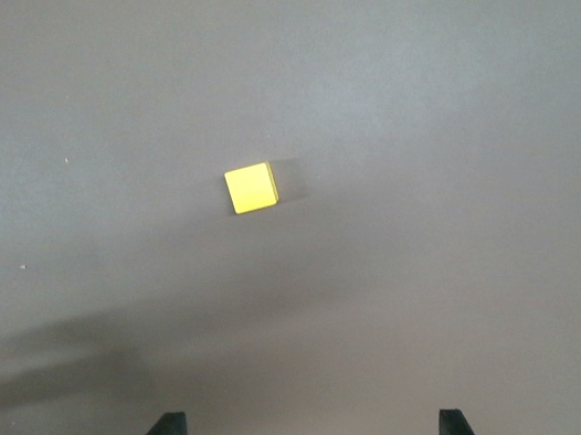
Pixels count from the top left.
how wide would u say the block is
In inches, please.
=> 2.1 inches.
